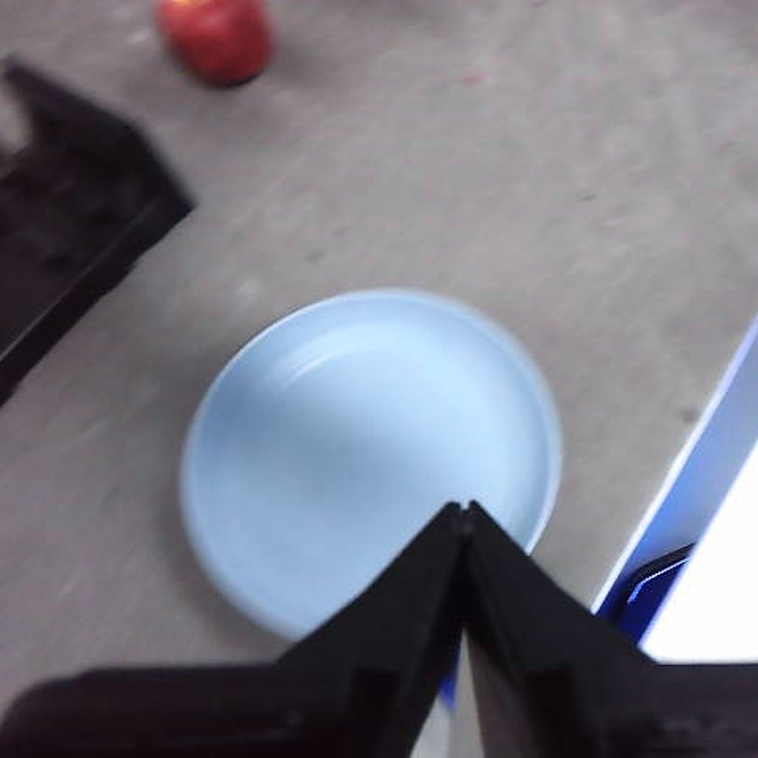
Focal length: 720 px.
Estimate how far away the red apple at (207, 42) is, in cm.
49.2
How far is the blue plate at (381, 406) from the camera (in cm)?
37.8
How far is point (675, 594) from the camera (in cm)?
36.6
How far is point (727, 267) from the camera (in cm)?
44.5
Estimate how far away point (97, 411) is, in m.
0.431
